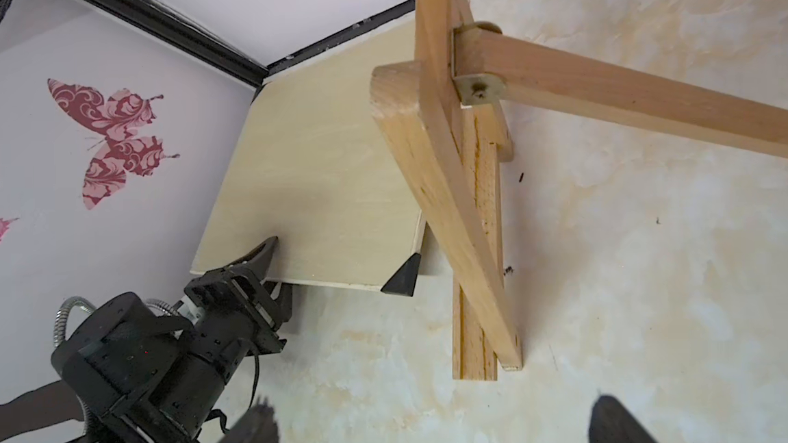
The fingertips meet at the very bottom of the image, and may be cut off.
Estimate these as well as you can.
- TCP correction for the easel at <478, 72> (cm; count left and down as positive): (-1.5, -4.3)
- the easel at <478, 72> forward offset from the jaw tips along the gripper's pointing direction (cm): 9.6
